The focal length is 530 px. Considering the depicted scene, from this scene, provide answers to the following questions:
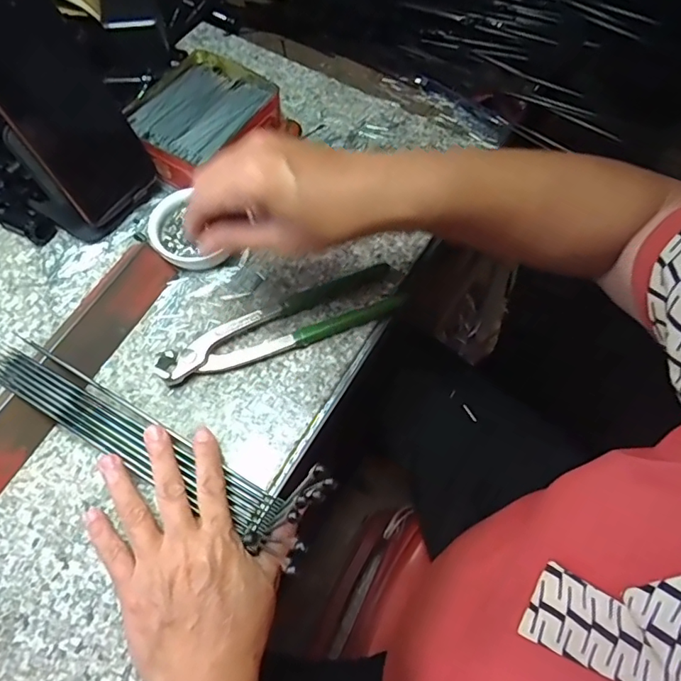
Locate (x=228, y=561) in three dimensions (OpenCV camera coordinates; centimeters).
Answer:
(-7.0, 13.7, 32.7)

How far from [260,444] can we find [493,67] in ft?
1.552

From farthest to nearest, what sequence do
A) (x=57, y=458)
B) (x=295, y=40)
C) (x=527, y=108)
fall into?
(x=295, y=40)
(x=527, y=108)
(x=57, y=458)

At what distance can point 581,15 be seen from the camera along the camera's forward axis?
1.715 feet

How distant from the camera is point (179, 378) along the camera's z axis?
39.3cm

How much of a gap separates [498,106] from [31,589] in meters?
0.594

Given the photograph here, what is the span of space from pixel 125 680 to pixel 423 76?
1.989ft

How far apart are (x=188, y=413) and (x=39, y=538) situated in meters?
0.124

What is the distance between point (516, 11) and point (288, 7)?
273 millimetres

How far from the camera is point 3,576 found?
0.341m

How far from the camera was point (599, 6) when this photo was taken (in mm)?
504

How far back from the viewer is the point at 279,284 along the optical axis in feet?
1.468

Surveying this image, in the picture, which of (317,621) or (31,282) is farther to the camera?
(317,621)

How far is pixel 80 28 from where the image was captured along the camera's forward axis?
50.3cm

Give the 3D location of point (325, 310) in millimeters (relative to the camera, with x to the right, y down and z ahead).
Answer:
(-13, -25, 435)

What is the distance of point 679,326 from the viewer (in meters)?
0.305

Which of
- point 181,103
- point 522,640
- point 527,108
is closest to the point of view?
point 522,640

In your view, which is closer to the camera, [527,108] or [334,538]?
[527,108]

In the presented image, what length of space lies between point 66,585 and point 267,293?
0.824 ft

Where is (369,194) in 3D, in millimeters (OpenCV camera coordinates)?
(17, -86, 310)

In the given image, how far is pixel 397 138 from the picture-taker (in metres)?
0.531

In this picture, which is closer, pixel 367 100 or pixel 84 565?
pixel 84 565

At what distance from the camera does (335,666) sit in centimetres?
50.4
